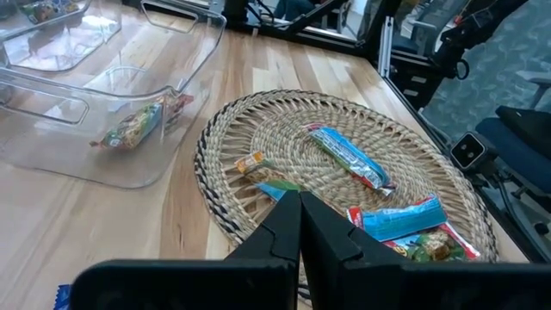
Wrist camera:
Q: Which object has the greater depth, the point at [77, 83] or the point at [406, 232]?
A: point at [77, 83]
Q: camera to the point at [21, 153] distance pls
[cm] Leave out the unit.
A: 26.0
Q: Determine whether the point at [242, 199] or the point at [488, 30] is closer to the camera.
A: point at [242, 199]
Q: distance from camera to the point at [246, 18], in cm? Leave out the unit.
A: 67.9
Q: Let me know the depth of the point at [225, 73]. [cm] Leave out the unit.
A: 48.3
